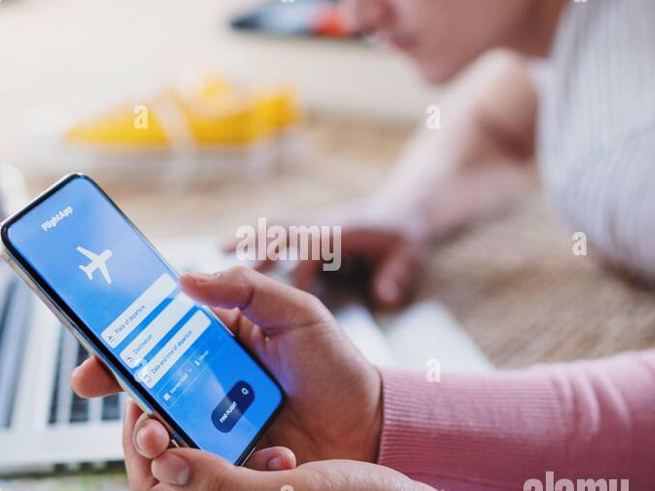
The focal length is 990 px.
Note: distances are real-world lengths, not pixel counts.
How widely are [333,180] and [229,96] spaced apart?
5.9 inches

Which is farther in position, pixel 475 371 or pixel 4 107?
pixel 4 107

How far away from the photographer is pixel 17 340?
678 millimetres

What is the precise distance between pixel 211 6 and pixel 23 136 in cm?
96

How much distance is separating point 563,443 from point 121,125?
67 cm

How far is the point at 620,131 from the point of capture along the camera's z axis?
868 mm

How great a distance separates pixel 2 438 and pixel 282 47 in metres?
0.85

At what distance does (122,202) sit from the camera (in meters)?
1.02

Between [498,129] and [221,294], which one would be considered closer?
[221,294]

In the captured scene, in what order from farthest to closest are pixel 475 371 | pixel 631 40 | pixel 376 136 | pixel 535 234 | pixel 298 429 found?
pixel 376 136 > pixel 535 234 > pixel 631 40 > pixel 475 371 > pixel 298 429

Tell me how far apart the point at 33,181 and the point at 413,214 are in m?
0.42

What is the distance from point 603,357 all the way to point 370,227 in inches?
9.3

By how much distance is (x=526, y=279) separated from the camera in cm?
90

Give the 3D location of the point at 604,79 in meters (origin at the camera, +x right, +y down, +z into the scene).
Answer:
(0.24, -0.14, 0.89)

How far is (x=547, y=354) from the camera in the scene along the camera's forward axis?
0.76 metres

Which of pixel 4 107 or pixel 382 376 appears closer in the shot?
pixel 382 376

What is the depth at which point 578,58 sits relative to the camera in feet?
3.00

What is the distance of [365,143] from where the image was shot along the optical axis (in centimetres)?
126

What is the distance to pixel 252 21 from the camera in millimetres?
1337

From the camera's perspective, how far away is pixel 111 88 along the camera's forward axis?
3.99 feet

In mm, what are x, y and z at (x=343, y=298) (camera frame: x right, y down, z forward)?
(13, 44, 811)

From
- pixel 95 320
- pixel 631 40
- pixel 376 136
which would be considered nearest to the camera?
pixel 95 320

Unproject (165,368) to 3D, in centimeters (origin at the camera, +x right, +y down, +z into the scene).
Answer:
(-8, 6, 47)
